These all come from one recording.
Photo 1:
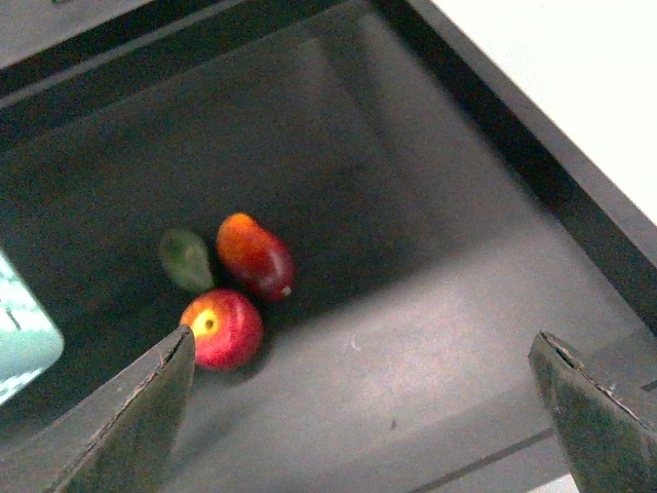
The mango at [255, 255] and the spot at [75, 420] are 36.1 cm apart.
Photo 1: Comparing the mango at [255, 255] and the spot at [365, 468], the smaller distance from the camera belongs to the spot at [365, 468].
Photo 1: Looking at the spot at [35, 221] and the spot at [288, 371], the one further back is the spot at [35, 221].
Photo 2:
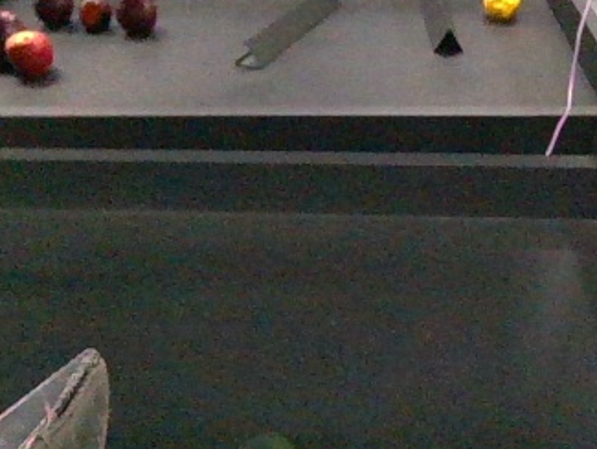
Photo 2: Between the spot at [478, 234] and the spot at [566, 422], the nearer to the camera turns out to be the spot at [566, 422].
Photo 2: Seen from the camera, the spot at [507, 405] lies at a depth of 59.2 cm.
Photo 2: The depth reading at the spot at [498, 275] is 73.3 cm.
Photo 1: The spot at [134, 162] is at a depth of 60.2 cm.
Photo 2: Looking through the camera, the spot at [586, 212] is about 80.1 cm away.
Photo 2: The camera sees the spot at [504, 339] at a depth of 65.8 cm.
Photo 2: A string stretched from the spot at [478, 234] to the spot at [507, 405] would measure 24.4 cm.
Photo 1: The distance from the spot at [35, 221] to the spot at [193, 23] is 38.3 cm.
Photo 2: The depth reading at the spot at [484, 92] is 107.7 cm.
